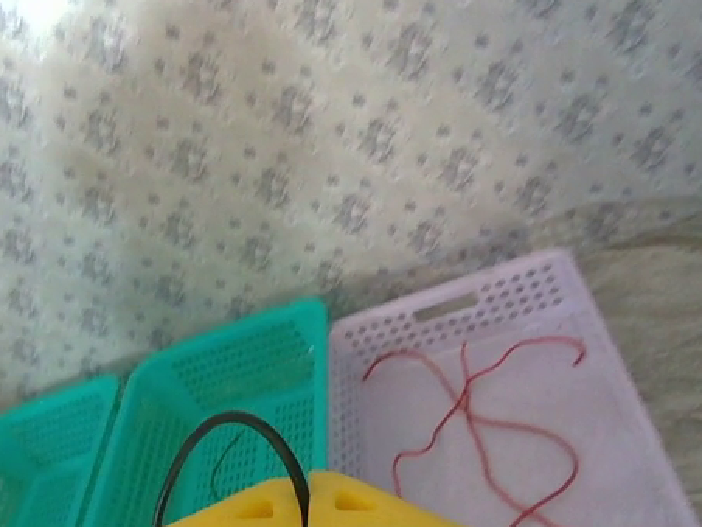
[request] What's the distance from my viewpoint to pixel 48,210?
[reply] 0.615 metres
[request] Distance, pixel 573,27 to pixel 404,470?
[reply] 0.421 metres
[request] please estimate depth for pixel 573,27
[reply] 0.532 metres
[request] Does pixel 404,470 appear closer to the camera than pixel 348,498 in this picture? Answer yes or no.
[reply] No
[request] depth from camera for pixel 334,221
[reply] 0.644 metres
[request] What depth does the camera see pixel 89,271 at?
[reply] 0.668 metres
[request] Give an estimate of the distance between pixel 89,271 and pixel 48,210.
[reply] 0.086 metres
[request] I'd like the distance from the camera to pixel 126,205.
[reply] 0.617 metres
